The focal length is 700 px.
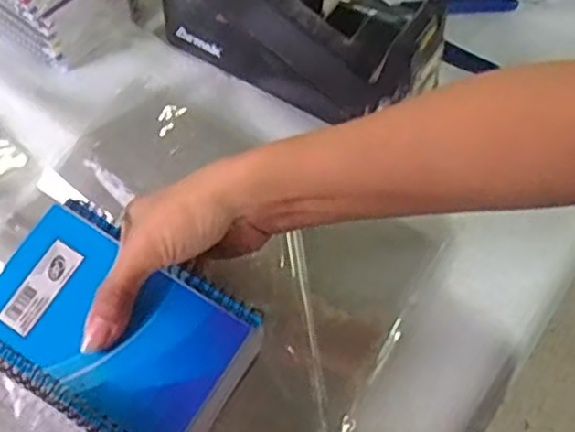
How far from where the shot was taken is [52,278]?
1.208 ft

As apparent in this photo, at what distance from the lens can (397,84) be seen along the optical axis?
0.45 metres

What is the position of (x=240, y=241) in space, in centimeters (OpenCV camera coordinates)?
(-2.6, 1.3, 38.1)

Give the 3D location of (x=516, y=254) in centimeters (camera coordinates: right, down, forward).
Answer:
(14.3, 2.4, 45.5)

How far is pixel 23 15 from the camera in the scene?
47.8 cm

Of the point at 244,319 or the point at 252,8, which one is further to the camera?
the point at 252,8

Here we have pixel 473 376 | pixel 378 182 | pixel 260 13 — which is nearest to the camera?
pixel 378 182

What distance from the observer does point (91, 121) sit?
497mm

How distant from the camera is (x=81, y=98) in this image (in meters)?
0.51

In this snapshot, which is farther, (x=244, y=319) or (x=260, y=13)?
(x=260, y=13)

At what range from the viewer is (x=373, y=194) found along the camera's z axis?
0.35m

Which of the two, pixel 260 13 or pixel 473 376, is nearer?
pixel 473 376

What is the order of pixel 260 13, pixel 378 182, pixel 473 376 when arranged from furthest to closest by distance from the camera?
1. pixel 260 13
2. pixel 473 376
3. pixel 378 182

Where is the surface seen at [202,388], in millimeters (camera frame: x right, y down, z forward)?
(-43, 85, 351)

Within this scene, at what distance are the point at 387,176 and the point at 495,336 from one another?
155 millimetres

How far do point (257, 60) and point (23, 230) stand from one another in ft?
0.66

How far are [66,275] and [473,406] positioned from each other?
0.783ft

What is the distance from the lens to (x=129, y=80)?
51.8 centimetres

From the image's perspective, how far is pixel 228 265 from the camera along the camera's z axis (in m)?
0.44

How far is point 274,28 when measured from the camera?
472 millimetres

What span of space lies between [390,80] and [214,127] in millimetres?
133

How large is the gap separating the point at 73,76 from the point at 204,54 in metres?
0.10

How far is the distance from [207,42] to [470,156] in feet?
0.86
